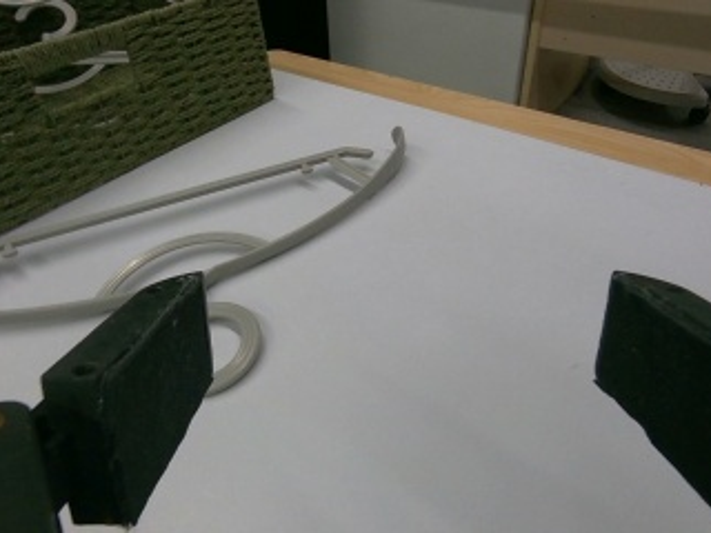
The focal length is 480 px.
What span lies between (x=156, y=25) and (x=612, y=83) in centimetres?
169.7

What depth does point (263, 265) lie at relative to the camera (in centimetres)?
33.8

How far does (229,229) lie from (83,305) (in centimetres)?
11.3

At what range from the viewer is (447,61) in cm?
153.7

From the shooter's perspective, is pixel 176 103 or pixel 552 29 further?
pixel 552 29

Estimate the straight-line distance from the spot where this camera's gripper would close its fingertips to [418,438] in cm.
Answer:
14.7

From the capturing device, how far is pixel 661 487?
8.19 inches

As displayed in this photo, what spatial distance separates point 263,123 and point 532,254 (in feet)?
1.026

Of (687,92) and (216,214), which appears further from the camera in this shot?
(687,92)

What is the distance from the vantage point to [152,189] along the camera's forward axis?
1.392 ft

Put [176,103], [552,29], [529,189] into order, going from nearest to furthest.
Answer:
[529,189] → [176,103] → [552,29]

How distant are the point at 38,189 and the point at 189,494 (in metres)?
0.301

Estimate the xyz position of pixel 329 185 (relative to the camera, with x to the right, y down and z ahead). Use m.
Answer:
(-0.021, -0.068, 0.405)

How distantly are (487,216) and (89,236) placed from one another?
1.010 feet

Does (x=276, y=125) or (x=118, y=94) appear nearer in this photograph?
(x=118, y=94)

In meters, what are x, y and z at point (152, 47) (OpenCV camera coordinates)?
(-0.178, -0.193, 0.424)

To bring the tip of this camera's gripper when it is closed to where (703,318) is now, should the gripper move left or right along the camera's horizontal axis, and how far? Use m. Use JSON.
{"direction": "right", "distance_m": 0.044}

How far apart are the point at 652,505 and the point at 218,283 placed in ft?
0.879

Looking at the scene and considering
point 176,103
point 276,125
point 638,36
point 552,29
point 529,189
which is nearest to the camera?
point 529,189

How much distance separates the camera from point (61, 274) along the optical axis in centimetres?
34.9

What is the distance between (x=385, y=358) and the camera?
0.893ft

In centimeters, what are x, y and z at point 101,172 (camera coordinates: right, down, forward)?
(-22.5, -8.4, 42.9)

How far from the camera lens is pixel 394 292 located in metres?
0.309

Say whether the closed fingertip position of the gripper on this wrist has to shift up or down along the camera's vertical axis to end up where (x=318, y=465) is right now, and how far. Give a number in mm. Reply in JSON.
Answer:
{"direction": "down", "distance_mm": 88}

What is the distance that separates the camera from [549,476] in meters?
0.216

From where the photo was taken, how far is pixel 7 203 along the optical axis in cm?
38.2

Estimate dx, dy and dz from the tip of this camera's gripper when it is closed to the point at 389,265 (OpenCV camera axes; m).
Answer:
(0.013, -0.007, 0.216)
